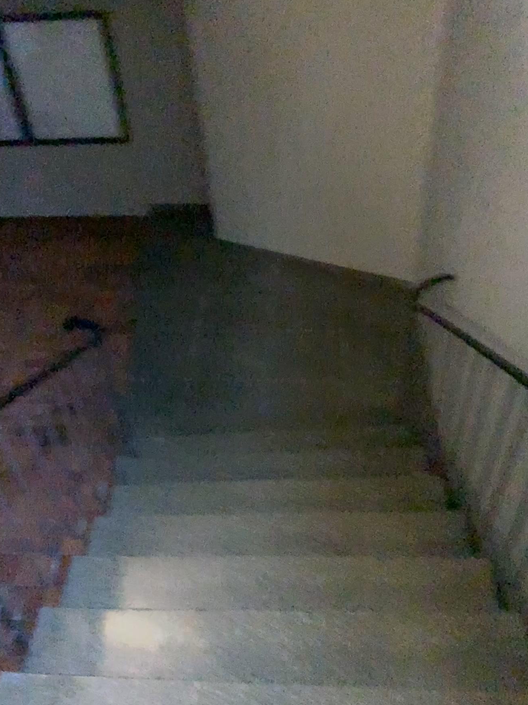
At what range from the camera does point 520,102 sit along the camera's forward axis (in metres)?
2.78

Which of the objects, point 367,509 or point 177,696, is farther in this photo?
point 367,509

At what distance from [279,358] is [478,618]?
286 centimetres

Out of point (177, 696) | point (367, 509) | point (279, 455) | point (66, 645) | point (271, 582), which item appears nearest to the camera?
point (177, 696)

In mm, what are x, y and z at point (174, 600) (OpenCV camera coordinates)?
(-322, 889, 2301)

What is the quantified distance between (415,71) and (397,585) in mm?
3375

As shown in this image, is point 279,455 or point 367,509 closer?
point 367,509

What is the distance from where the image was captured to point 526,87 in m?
2.68

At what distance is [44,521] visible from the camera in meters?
4.02

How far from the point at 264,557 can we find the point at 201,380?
2268 mm

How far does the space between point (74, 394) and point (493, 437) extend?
320 cm

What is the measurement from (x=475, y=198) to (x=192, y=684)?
2950 millimetres

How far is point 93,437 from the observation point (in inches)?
175

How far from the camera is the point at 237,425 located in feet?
13.7

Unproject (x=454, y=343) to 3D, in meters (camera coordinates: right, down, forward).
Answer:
(1.22, -0.06, 4.09)

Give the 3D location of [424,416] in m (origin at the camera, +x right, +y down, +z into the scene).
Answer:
(1.09, 0.43, 4.34)

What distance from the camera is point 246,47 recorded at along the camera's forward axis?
4.87 meters

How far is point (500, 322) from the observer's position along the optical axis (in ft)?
9.98

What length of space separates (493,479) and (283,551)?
0.97m

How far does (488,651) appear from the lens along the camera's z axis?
2024 mm

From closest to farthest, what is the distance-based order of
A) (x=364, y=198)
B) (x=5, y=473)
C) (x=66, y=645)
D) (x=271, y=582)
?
(x=66, y=645), (x=271, y=582), (x=5, y=473), (x=364, y=198)

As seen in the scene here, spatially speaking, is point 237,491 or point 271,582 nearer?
point 271,582

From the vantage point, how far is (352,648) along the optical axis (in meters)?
2.03
